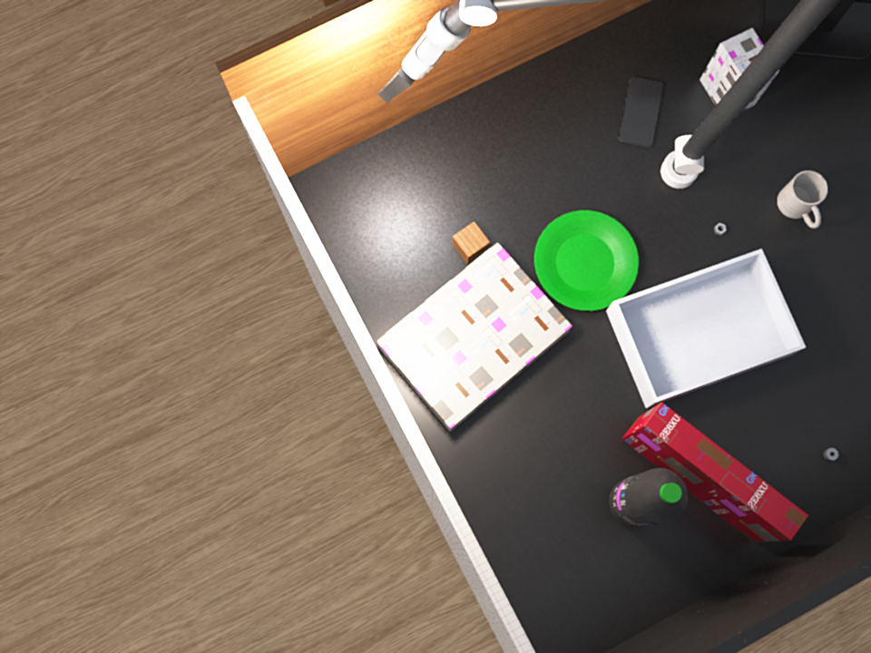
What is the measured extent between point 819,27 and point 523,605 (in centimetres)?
129.3

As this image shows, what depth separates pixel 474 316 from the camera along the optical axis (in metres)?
1.891

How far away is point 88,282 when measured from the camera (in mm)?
2783

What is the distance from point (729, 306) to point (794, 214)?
22.3 centimetres

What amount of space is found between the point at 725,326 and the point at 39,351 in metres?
1.815

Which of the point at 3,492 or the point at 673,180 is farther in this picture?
the point at 3,492

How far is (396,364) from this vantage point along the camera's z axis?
6.139ft

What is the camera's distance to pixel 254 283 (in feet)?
9.132

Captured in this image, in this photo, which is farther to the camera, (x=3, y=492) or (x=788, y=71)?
(x=3, y=492)

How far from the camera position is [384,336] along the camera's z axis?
1.882 m

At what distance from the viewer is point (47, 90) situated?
2.905 meters

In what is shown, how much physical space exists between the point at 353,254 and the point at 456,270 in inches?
8.03

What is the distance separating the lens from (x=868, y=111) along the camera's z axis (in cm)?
203.9

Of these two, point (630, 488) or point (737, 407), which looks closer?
point (630, 488)

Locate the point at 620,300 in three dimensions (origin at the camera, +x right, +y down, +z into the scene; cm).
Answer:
(34.2, -4.8, 187.5)

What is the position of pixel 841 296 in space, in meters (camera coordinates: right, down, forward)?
(0.784, -0.059, 1.956)

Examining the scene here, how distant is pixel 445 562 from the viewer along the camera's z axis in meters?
2.623
